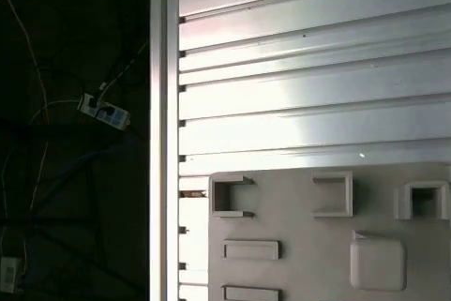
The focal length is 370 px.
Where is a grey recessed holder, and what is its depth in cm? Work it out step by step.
Position in the image: (220, 197)
Endpoints: (232, 174), (232, 218)
Size in the image = 218 - 174 = 44 px
Actual size ≈ 3.8 cm
Depth = focal length · actual size / size in the image = 370 · 3.8 / 44 = 32.0 cm
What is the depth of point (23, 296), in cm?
139.3
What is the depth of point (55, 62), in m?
1.373
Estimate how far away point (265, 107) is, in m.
0.350
